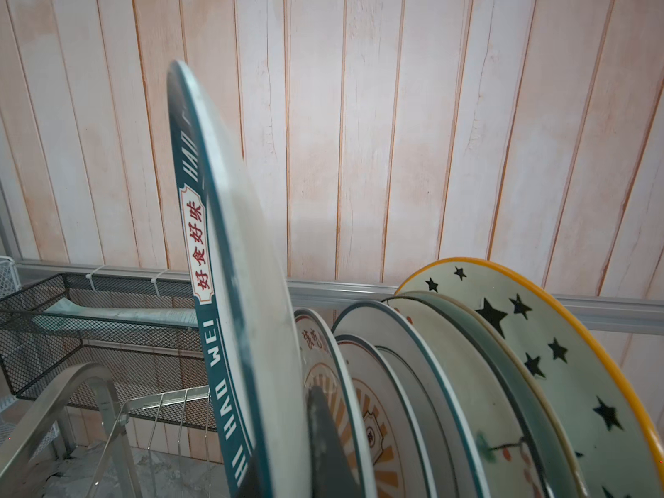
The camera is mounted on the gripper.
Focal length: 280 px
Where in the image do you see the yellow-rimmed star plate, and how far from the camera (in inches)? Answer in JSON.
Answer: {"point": [540, 345], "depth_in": 7.2}
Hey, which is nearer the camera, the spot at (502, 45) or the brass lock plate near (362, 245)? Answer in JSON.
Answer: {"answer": null}
